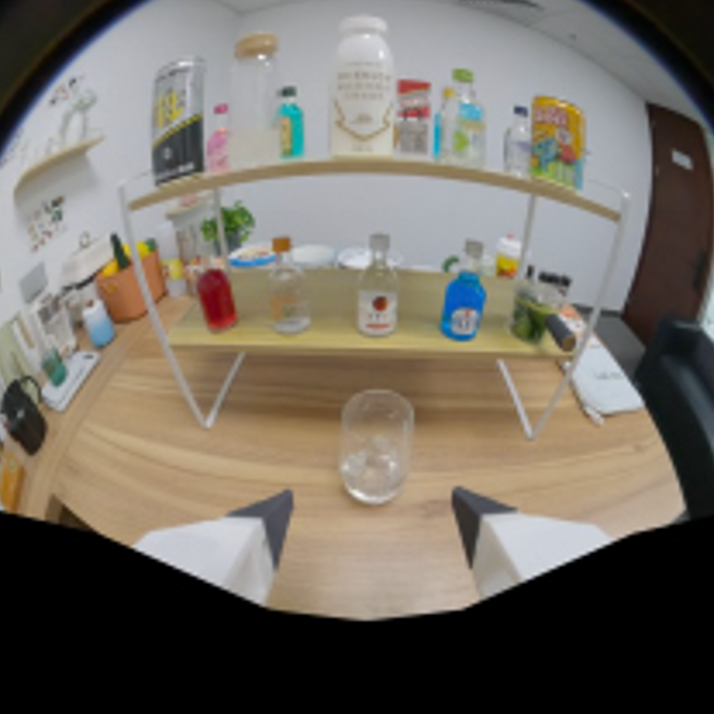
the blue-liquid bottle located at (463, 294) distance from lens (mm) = 264
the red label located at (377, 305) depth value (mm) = 274
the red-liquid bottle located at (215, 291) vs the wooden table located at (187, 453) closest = red-liquid bottle
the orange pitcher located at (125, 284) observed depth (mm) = 577
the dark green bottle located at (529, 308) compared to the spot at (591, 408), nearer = dark green bottle located at (529, 308)
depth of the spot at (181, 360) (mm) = 523
